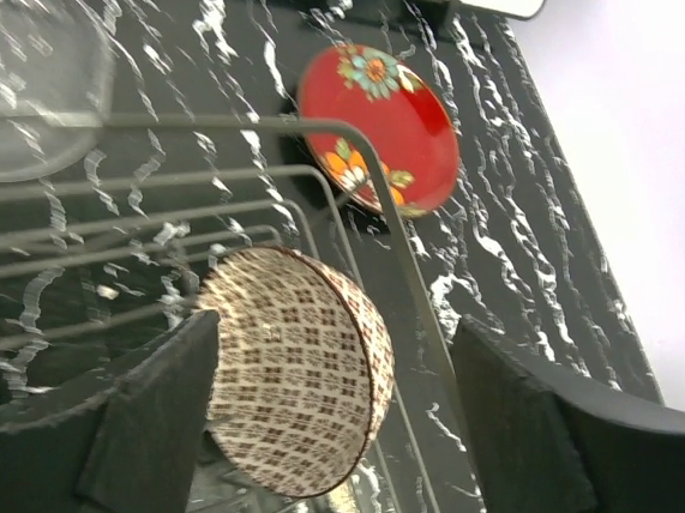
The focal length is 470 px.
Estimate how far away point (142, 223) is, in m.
0.283
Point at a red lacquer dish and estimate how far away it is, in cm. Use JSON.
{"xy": [359, 86], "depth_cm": 40.2}
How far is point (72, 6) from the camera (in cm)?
30.5
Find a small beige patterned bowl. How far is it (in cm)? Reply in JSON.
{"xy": [305, 372], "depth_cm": 25.0}
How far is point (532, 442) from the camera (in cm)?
8.8
